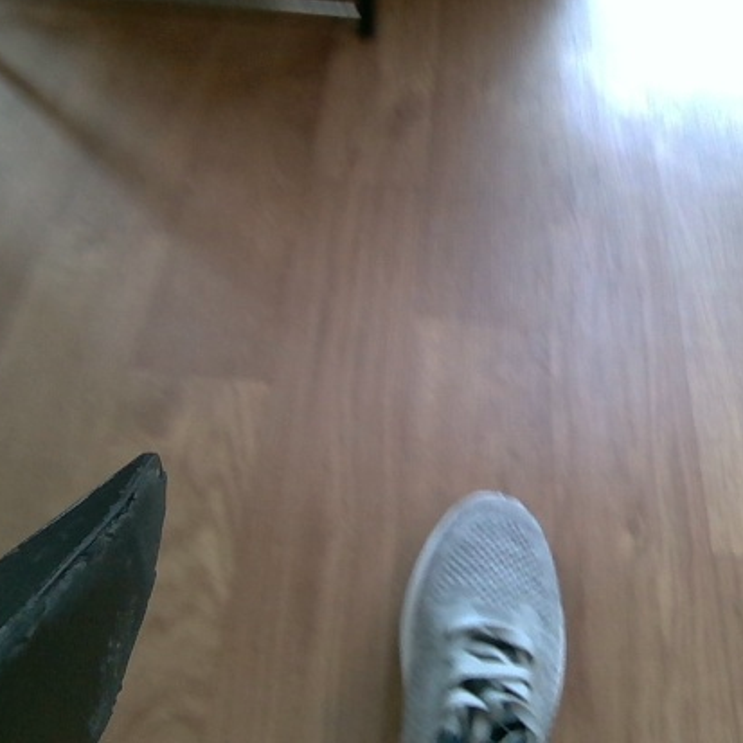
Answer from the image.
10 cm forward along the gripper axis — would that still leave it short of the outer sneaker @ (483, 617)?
yes
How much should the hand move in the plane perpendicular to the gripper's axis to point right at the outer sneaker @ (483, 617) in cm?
You'd go 4.2 cm to the right and 33.2 cm down.
